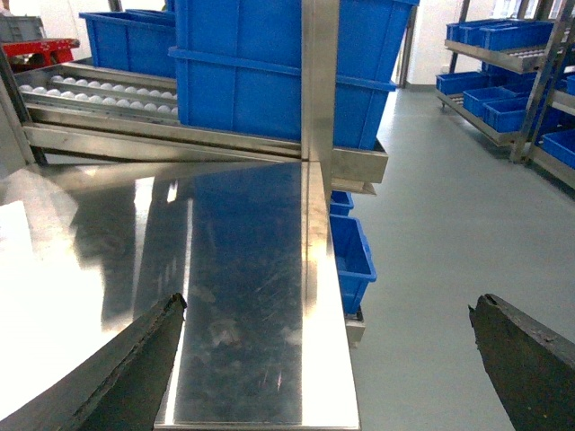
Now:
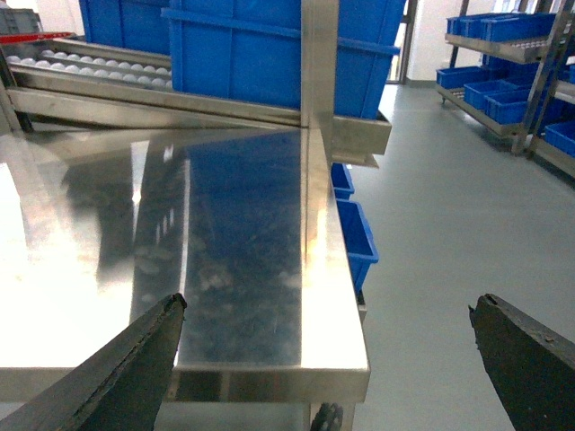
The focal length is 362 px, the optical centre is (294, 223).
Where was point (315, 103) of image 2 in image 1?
[315, 139]
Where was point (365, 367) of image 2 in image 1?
[356, 425]
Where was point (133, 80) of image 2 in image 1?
[140, 107]
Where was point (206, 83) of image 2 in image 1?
[210, 115]
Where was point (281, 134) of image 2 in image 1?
[283, 168]
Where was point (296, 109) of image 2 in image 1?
[297, 141]
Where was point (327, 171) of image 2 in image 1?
[326, 212]
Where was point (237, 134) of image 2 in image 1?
[241, 168]
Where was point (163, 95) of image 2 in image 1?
[170, 129]
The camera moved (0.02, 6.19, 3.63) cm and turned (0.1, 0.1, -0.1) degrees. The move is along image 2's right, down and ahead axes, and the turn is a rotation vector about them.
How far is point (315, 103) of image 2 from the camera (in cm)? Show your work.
Match in image 1: (315, 139)
Lens distortion: small
Corrected for the turn = (315, 139) rotated by (-0.1, -0.1, 0.1) degrees = (315, 140)
Shift in y = 140 - 103 = 37 px
Pixels from centre = 140 - 223 = -83 px
Depth = (focal length * move down - pixels from centre * move ahead) / shift = (362 * 6.19 - (-83) * 3.63) / 37 = (2240.78 - (-301.29)) / 37 = 2542.07 / 37 = 68.7 cm
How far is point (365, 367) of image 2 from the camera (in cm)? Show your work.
Match in image 1: (356, 425)
Lens distortion: small
Corrected for the turn = (356, 425) rotated by (-0.1, -0.1, 0.1) degrees = (355, 426)
Shift in y = 426 - 367 = 59 px
Pixels from centre = 426 - 223 = 203 px
Depth = (focal length * move down - pixels from centre * move ahead) / shift = (362 * 6.19 - 203 * 3.63) / 59 = (2240.78 - 736.89) / 59 = 1503.89 / 59 = 25.5 cm
